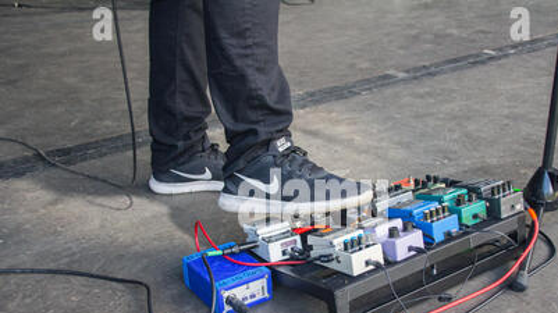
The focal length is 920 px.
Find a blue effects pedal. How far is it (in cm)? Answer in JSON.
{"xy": [227, 280], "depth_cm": 141.5}
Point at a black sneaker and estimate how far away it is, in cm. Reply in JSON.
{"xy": [287, 184], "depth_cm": 172.6}
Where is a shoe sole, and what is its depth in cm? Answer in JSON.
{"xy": [290, 207], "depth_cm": 171.2}
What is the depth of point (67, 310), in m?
1.469
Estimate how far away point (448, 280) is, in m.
1.455
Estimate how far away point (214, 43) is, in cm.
163.3
